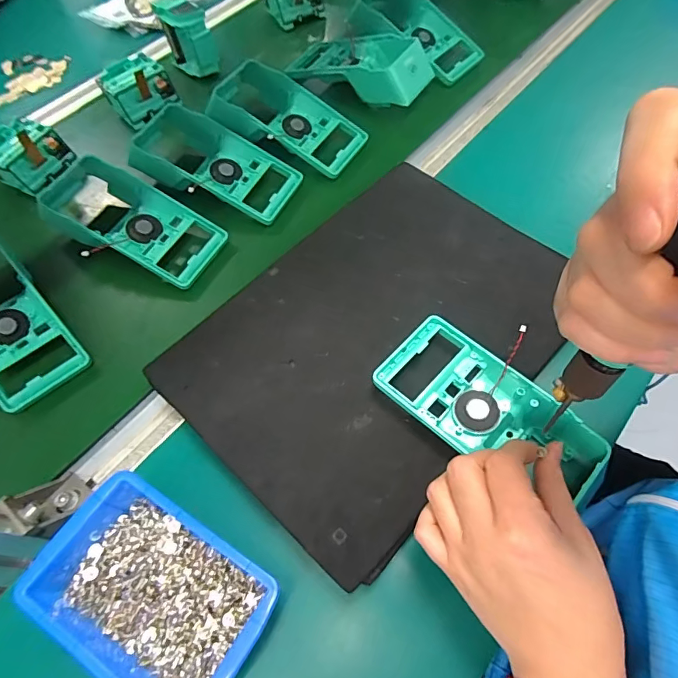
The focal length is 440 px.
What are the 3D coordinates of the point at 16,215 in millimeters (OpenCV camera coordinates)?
(-384, -144, 573)

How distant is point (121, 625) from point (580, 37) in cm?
87.8

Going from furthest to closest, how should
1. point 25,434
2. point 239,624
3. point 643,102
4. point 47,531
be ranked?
1. point 25,434
2. point 47,531
3. point 239,624
4. point 643,102

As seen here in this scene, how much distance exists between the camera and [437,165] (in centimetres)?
53.6

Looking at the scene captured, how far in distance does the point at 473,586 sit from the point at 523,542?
0.047m

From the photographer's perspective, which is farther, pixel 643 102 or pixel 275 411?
pixel 275 411

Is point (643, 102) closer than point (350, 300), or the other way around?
point (643, 102)

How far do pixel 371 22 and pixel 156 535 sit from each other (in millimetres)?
655

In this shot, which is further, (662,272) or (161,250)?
(161,250)

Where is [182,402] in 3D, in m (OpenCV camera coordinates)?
(-0.127, 0.054, 0.370)

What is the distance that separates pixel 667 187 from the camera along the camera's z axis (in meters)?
0.131

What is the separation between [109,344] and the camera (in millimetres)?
438

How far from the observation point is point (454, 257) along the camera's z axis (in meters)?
0.422

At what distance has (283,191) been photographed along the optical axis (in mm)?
516

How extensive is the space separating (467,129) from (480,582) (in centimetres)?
51.4

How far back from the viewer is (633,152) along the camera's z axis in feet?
0.453

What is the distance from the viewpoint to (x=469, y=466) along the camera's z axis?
25.5 cm

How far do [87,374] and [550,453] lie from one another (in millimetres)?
398

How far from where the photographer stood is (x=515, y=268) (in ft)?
1.349

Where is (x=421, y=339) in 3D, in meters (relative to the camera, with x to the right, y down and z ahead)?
(0.069, 0.002, 0.363)

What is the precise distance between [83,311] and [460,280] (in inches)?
14.47

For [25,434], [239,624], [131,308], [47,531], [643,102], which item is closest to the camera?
[643,102]

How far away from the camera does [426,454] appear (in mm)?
329
